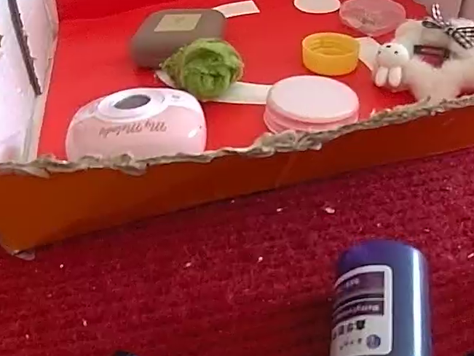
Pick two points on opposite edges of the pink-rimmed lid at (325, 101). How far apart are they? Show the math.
Physical span: about 3.8 cm
Endpoints: (266, 105), (358, 100)
Span in the image = sqrt((358 - 266)^2 + (105 - 100)^2) = 92 px
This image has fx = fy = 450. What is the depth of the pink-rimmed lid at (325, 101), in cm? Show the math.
Depth = focal length * physical span / span in the image = 450 * 3.8 / 92 = 18.6 cm
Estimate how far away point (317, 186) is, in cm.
16.8
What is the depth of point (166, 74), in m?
0.209
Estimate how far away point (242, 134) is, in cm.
17.9
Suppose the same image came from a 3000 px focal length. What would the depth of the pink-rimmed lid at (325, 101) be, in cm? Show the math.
Depth = focal length * physical span / span in the image = 3000 * 3.8 / 92 = 123.9 cm
